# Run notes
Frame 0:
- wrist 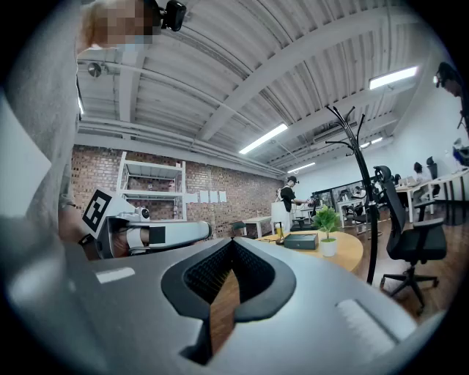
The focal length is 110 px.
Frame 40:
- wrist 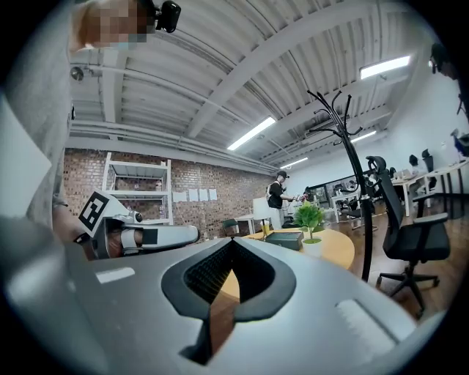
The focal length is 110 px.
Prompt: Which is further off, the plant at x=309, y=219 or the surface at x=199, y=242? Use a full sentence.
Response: In terms of distance to the camera, between the plant at x=309, y=219 and the surface at x=199, y=242 the larger belongs to the surface at x=199, y=242.

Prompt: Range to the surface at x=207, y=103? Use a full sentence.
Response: The surface at x=207, y=103 sits 1.71 metres from the camera.

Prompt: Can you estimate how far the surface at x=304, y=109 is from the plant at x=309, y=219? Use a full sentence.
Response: A straight line from the plant at x=309, y=219 to the surface at x=304, y=109 would be 2.73 metres long.

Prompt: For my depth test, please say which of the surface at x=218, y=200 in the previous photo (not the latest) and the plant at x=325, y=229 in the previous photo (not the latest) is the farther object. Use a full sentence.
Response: Measured from the camera, the farther of the surface at x=218, y=200 in the previous photo (not the latest) and the plant at x=325, y=229 in the previous photo (not the latest) is the surface at x=218, y=200 in the previous photo (not the latest).

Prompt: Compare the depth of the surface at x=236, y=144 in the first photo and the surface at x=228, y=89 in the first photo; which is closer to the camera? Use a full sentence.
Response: The nearer to the camera, of the surface at x=236, y=144 in the first photo and the surface at x=228, y=89 in the first photo, is the surface at x=228, y=89 in the first photo.

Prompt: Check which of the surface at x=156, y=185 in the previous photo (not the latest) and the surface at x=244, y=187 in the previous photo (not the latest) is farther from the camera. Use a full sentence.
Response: Between the surface at x=156, y=185 in the previous photo (not the latest) and the surface at x=244, y=187 in the previous photo (not the latest), the one lying at greater depth is the surface at x=244, y=187 in the previous photo (not the latest).

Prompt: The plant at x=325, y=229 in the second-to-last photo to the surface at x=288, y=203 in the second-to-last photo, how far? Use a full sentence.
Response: The plant at x=325, y=229 in the second-to-last photo and the surface at x=288, y=203 in the second-to-last photo sit about 2.05 metres from each other.

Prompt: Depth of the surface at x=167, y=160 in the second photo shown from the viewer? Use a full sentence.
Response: The surface at x=167, y=160 in the second photo shown is at a depth of 1.70 metres.

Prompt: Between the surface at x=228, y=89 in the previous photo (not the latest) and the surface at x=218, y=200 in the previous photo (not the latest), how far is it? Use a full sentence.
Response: Measured point to point, the surface at x=218, y=200 in the previous photo (not the latest) and the surface at x=228, y=89 in the previous photo (not the latest) are 2.52 metres apart.

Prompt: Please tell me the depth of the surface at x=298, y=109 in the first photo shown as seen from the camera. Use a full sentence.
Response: From the lens, the surface at x=298, y=109 in the first photo shown is about 2.02 metres away.

